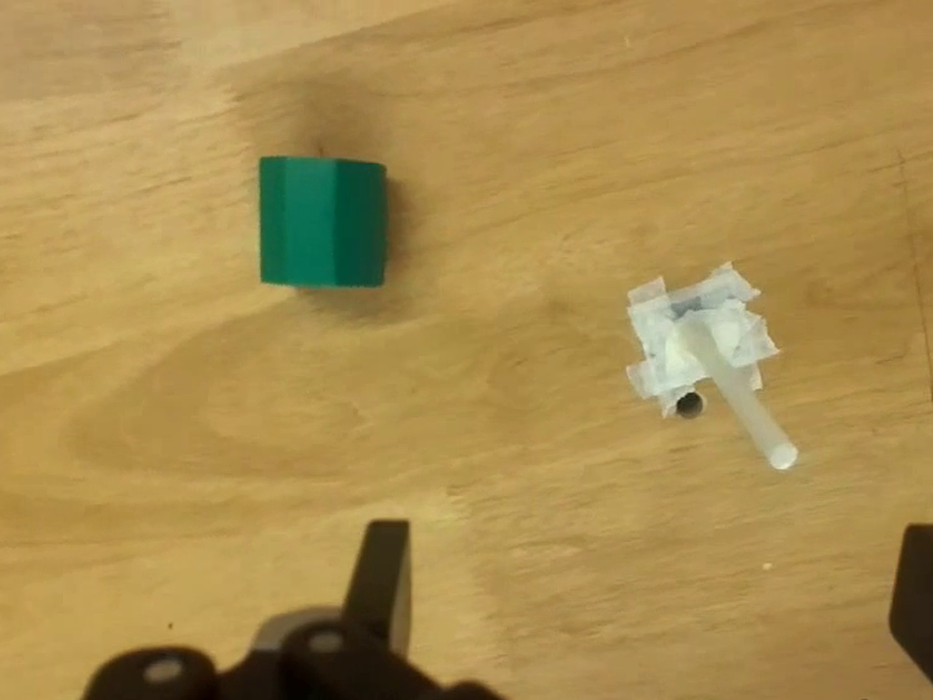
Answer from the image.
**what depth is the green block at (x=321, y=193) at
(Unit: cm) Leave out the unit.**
26.6

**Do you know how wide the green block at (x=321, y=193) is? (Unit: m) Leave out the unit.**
0.038

